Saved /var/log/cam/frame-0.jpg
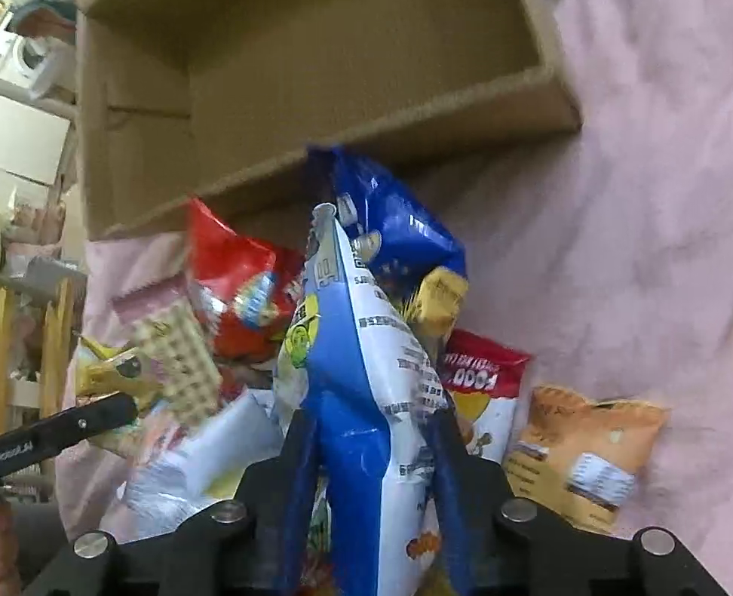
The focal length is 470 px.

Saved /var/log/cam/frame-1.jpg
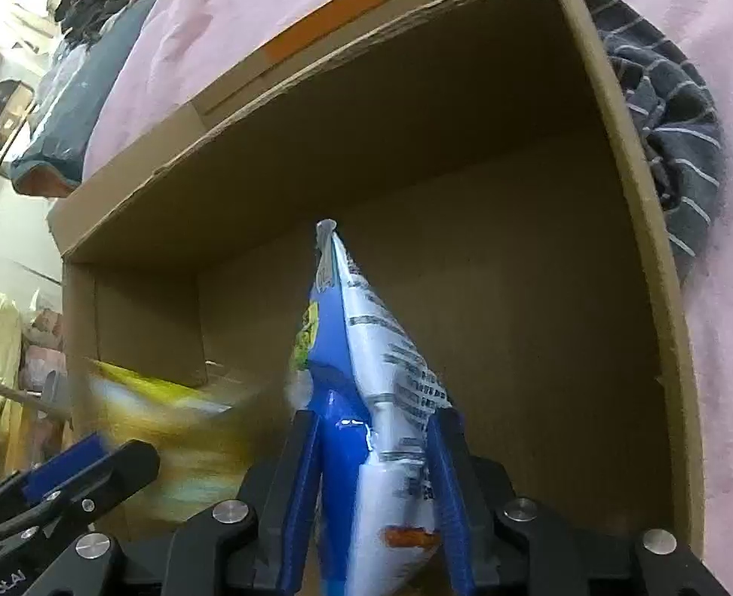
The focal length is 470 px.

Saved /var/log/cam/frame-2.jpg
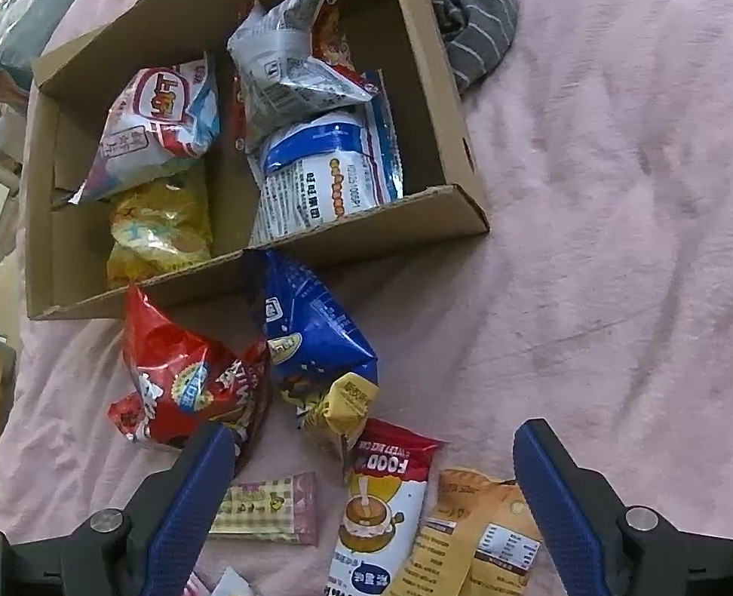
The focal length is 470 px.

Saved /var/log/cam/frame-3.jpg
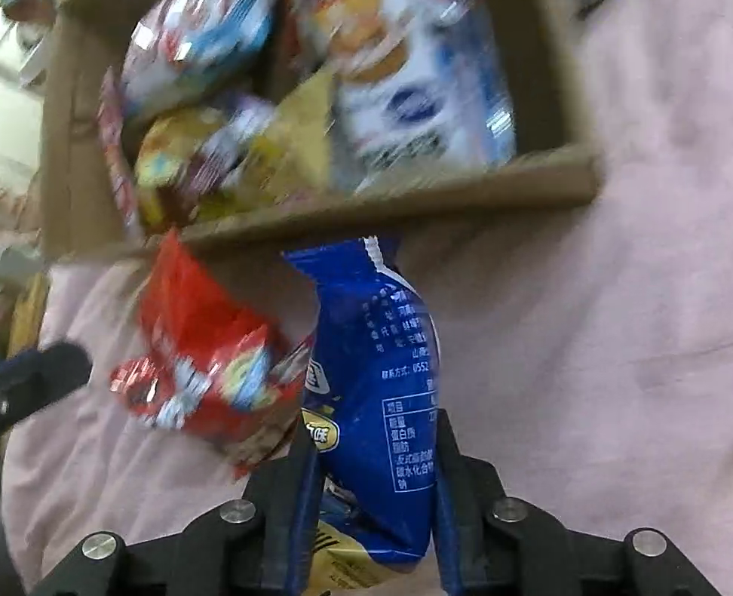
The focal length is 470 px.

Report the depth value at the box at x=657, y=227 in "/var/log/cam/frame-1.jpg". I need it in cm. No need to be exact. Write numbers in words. Eight centimetres
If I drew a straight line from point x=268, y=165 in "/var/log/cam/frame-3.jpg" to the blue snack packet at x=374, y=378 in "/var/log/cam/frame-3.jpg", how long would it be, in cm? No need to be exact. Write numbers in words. Ten centimetres
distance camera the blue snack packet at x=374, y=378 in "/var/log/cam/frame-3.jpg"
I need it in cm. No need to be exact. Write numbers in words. Ten centimetres
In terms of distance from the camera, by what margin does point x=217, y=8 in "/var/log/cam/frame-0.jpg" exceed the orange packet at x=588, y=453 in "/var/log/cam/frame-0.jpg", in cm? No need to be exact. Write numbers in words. Fourteen centimetres
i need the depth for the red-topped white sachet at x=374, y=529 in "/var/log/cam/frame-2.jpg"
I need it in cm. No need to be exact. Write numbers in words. Eighteen centimetres
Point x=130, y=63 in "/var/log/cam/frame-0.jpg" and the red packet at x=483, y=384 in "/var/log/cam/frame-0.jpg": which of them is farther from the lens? Point x=130, y=63 in "/var/log/cam/frame-0.jpg"
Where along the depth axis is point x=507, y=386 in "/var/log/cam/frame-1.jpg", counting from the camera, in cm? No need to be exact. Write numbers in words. Nineteen centimetres
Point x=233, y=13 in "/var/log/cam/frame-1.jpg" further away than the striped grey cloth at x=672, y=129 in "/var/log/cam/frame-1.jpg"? Yes
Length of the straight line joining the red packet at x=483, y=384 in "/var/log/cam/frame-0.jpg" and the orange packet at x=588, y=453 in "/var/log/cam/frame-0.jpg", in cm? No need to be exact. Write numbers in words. Five centimetres
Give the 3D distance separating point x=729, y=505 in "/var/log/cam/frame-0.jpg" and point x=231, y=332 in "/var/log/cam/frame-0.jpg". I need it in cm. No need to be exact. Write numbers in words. Twenty-two centimetres
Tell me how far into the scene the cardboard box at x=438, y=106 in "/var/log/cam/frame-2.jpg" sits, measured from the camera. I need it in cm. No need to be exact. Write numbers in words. Sixteen centimetres
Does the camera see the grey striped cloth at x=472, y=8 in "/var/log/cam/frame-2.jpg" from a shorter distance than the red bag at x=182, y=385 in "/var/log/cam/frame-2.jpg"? No
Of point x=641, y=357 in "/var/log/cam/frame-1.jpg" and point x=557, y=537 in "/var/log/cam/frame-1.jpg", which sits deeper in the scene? Point x=641, y=357 in "/var/log/cam/frame-1.jpg"
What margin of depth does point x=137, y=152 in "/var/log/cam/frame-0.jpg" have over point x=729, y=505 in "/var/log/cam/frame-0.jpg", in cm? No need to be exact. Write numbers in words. Nineteen centimetres
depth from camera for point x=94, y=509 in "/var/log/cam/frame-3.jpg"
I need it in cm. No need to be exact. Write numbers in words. Twenty-seven centimetres
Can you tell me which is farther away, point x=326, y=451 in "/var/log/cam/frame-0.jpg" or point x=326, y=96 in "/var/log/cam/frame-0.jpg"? Point x=326, y=96 in "/var/log/cam/frame-0.jpg"
